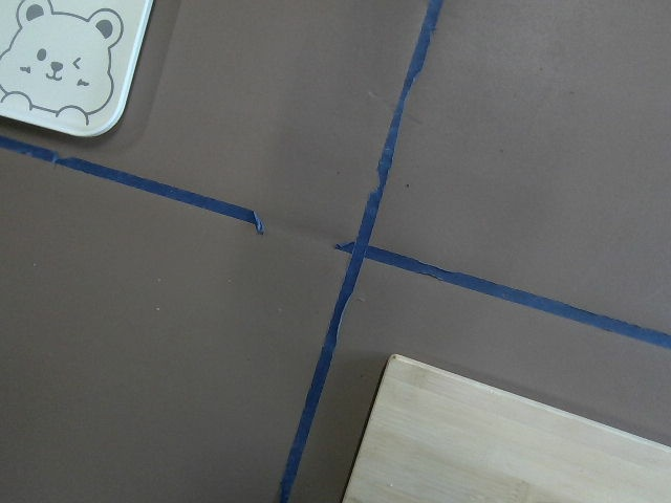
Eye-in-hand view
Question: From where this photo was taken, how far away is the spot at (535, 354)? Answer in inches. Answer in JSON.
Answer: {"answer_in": 14.2}

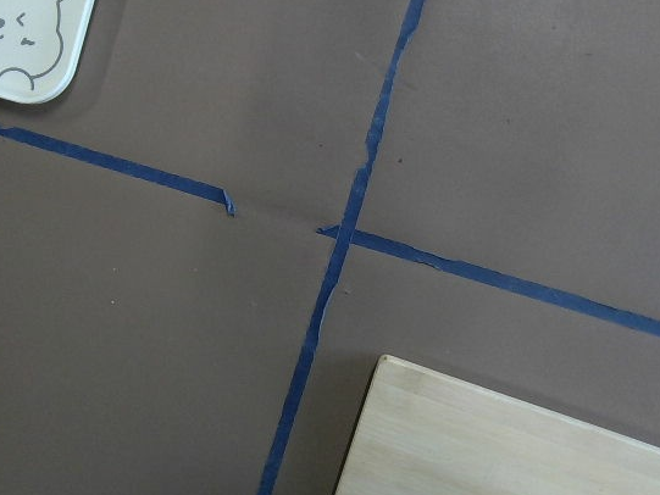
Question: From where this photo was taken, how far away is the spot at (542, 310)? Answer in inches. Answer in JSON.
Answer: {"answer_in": 14.6}

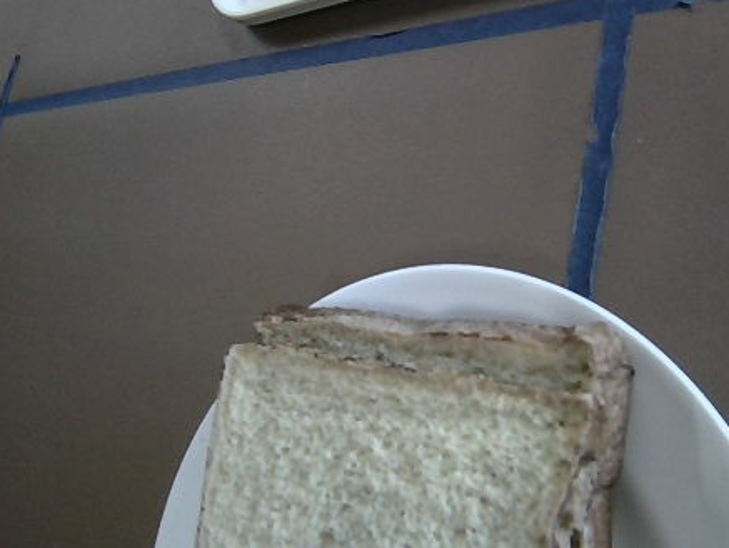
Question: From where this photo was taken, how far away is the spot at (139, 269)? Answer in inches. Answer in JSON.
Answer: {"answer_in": 14.5}

